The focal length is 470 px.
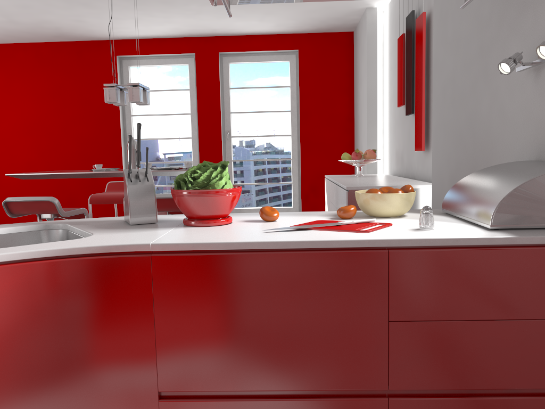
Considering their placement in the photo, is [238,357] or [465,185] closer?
[238,357]

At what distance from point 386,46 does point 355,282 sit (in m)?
4.30

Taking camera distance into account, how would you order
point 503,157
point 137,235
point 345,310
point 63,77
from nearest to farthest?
point 345,310 < point 137,235 < point 503,157 < point 63,77

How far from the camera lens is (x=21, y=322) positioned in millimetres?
1145

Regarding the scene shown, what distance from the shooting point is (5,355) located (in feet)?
3.72

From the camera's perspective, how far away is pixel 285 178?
20.3 ft

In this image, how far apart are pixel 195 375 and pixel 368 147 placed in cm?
415

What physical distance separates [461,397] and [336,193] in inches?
101

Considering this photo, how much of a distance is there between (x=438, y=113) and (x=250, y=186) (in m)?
3.78

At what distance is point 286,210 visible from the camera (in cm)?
622

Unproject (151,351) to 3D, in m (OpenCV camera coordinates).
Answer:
(-0.31, 0.38, 1.23)

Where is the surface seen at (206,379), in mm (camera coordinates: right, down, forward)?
(-172, 458, 1232)

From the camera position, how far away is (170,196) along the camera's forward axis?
10.4ft

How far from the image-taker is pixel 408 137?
4136mm

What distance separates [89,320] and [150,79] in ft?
17.7

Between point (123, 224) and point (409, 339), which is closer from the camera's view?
point (409, 339)

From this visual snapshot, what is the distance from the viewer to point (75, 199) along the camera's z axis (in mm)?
6188

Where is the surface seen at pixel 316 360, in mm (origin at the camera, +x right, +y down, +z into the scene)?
(113, 401, 1217)

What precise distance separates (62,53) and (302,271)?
19.4 feet

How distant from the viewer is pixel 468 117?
2205 mm

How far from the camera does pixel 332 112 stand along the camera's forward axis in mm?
5962

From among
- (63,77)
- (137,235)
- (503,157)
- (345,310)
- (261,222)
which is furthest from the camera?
(63,77)

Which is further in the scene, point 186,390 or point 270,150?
point 270,150
